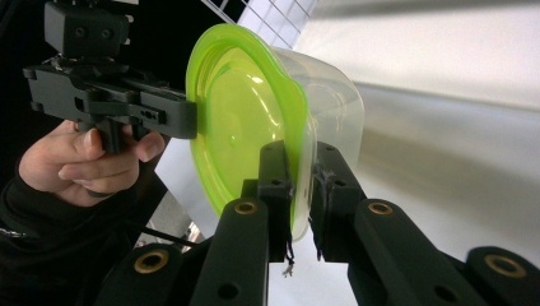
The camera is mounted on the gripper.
Please report the distance between the lens and the green lid @ (238,117). Answer in inches. A rough figure will do. Answer: 6 inches
What is the depth value of the point at (377,191), in inches? A rough figure will do. Answer: 9 inches
Give me the depth of the point at (74,144). Answer in inches. A rough figure will do. Answer: 8 inches
Which is further off, the point at (78,75) or the point at (440,278)? Answer: the point at (78,75)
